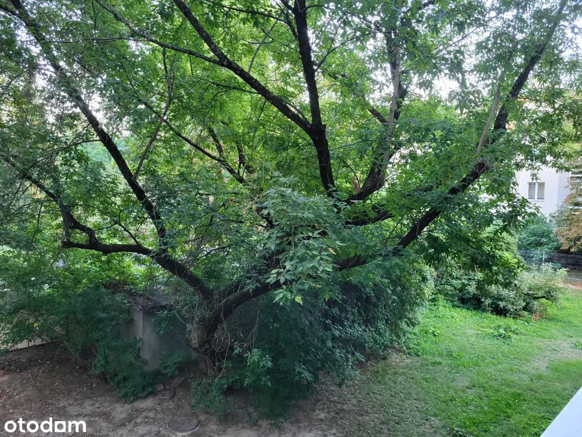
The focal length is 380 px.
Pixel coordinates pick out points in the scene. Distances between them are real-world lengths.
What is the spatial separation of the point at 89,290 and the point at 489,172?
16.1ft

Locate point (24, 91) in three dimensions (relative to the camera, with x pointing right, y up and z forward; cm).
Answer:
(-261, 124, 376)

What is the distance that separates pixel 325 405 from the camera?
16.9ft

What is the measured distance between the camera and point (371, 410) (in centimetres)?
510

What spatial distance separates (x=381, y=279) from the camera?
6.15m

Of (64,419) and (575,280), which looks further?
(575,280)

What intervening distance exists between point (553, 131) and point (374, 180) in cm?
195

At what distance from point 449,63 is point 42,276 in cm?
528

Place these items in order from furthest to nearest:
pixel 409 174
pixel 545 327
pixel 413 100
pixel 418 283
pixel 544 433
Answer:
pixel 545 327 → pixel 418 283 → pixel 413 100 → pixel 409 174 → pixel 544 433

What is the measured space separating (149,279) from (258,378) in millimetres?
1762

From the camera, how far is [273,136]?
4820mm

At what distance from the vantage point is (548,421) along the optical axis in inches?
194

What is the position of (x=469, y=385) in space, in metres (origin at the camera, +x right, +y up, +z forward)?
(2.79, -2.62, 6.03)

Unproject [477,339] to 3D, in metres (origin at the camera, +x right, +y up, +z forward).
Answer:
(4.05, -2.63, 8.37)

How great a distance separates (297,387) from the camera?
15.5ft

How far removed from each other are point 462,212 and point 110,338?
4.47 meters

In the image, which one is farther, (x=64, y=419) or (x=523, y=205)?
(x=64, y=419)

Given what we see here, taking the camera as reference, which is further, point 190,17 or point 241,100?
point 241,100

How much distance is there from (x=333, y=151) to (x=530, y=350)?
640cm

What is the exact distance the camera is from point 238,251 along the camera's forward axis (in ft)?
13.0

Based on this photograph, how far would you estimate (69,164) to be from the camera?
3.89m

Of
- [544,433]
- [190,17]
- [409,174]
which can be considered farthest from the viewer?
[409,174]

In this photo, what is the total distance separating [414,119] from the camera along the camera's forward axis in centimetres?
403
